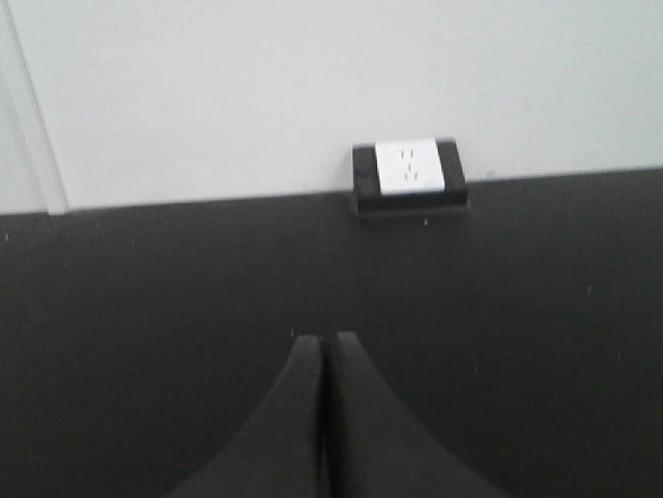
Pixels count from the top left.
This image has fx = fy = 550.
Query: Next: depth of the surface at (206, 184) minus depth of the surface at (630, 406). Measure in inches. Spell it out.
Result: Sixteen inches.
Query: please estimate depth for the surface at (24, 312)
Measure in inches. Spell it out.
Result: Twenty-two inches.
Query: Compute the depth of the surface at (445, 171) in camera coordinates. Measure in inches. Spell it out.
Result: Twenty-nine inches.
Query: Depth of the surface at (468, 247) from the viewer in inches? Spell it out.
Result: Twenty-five inches.
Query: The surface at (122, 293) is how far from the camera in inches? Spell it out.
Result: Twenty-three inches.
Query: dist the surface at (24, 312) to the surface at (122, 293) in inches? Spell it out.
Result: Four inches.
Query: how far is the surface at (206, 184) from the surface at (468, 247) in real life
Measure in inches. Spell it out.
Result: Sixteen inches.
